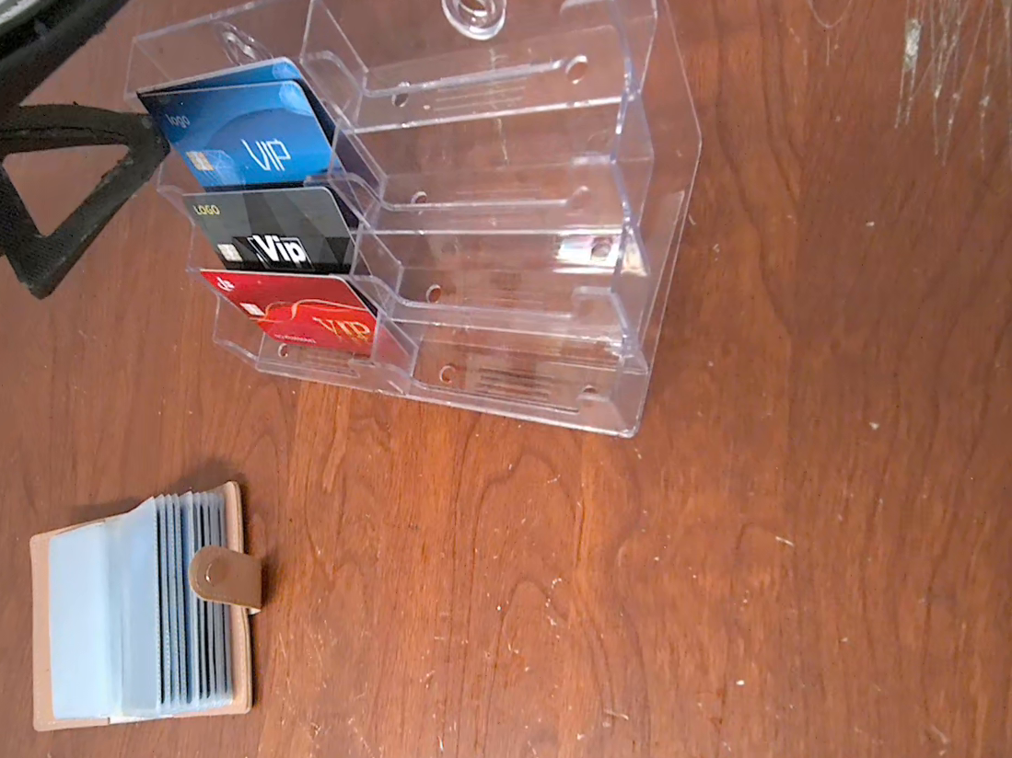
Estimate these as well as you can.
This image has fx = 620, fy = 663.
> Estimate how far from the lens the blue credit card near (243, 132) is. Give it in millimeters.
About 217 millimeters
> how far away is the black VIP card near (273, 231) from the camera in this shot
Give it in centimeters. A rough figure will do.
About 24 centimeters
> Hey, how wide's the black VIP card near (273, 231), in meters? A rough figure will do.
About 0.03 meters
